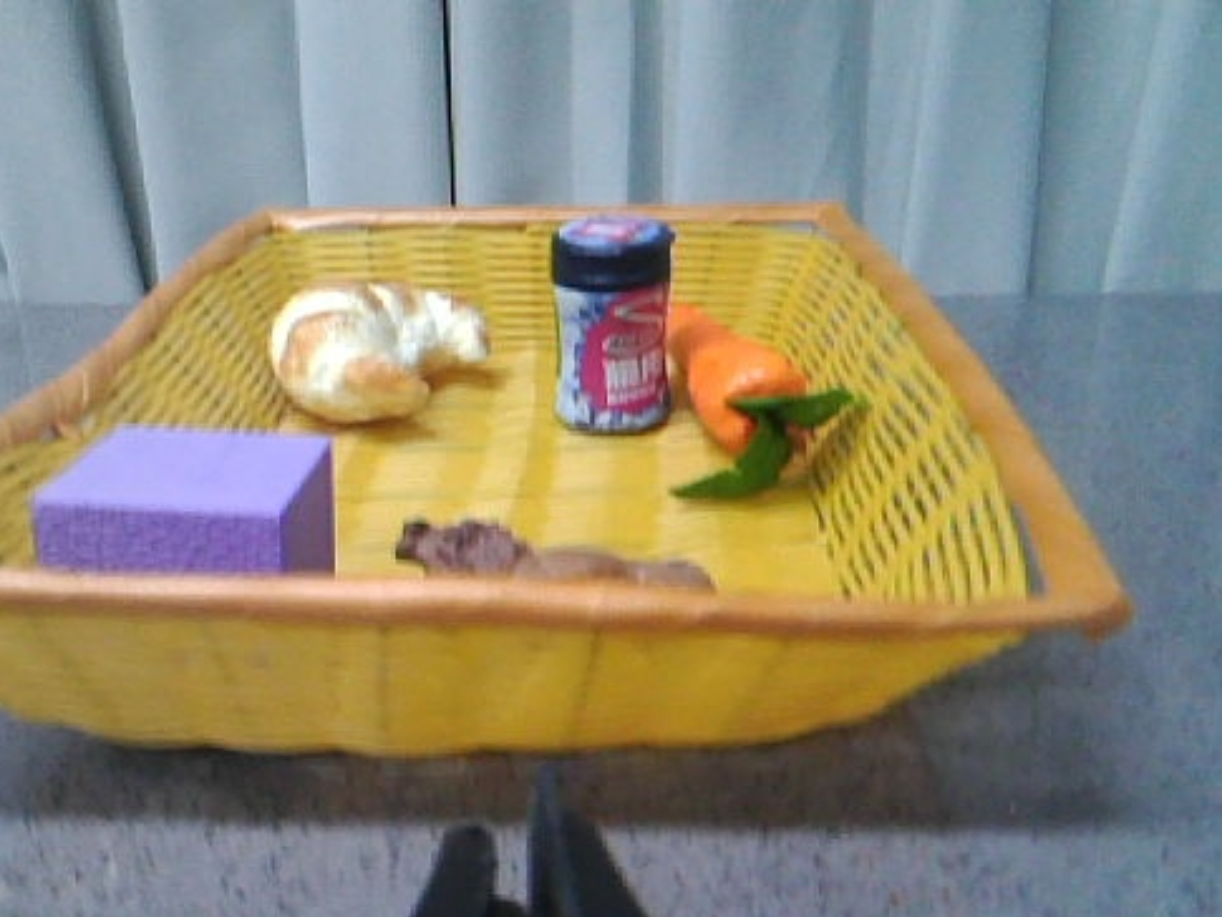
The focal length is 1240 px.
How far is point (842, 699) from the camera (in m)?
0.287
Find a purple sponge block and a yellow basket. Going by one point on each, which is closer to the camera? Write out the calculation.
Purple sponge block: pixel (157, 497), depth ≈ 29.8 cm
Yellow basket: pixel (873, 578), depth ≈ 36.1 cm
Compare the depths: 29.8 < 36.1
Closer to the camera: purple sponge block
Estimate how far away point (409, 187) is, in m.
0.734
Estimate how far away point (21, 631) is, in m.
0.268
